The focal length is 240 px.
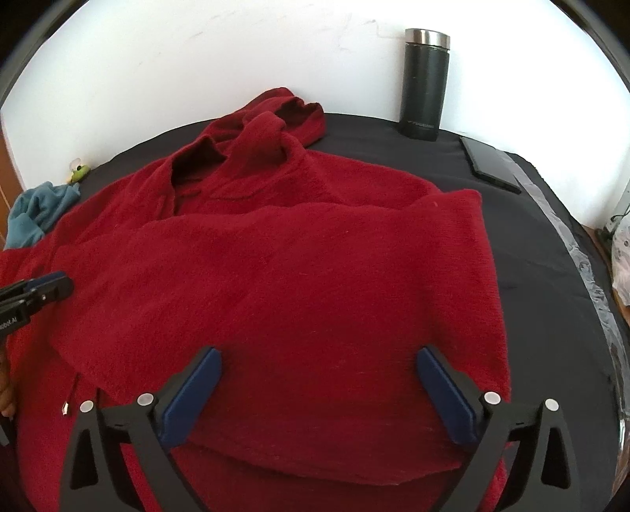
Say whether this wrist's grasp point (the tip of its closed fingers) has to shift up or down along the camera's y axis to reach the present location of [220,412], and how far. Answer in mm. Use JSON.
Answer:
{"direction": "down", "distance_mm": 29}

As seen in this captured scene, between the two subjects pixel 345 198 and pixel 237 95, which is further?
pixel 237 95

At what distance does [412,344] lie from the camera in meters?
0.107

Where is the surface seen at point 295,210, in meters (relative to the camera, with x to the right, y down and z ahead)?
(-0.015, -0.044, 0.165)

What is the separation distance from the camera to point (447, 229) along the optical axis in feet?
0.440

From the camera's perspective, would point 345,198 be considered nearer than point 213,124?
Yes

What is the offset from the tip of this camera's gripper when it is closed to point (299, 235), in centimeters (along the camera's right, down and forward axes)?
(-1.2, -6.1, 2.3)

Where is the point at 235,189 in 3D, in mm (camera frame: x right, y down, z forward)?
(-71, -74, 194)

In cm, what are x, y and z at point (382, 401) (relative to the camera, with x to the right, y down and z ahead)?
(2.9, 5.6, 9.4)

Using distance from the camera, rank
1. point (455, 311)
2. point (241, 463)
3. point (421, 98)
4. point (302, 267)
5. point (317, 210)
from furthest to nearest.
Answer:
point (421, 98)
point (317, 210)
point (302, 267)
point (455, 311)
point (241, 463)

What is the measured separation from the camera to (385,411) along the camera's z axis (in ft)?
0.297

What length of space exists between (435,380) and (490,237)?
0.155 metres

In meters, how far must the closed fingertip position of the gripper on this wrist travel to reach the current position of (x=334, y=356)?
0.022

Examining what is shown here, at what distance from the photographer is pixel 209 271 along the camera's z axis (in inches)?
5.41

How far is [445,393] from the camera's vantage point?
7.4cm

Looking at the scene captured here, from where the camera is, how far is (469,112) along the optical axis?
30.0 cm

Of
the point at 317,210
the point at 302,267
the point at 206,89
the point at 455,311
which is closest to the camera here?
the point at 455,311

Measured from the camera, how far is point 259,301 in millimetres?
126

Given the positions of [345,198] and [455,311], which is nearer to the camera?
[455,311]

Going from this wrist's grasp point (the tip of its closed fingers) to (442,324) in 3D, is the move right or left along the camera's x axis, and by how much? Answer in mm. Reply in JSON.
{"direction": "right", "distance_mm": 62}

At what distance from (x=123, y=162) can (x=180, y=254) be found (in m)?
0.441

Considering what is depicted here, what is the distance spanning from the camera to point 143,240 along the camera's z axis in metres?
0.160

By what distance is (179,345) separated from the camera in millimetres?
111

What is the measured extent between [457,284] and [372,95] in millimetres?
372

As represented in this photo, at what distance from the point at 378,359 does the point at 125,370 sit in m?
0.143

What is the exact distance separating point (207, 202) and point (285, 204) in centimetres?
7.4

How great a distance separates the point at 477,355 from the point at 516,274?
10.3 cm
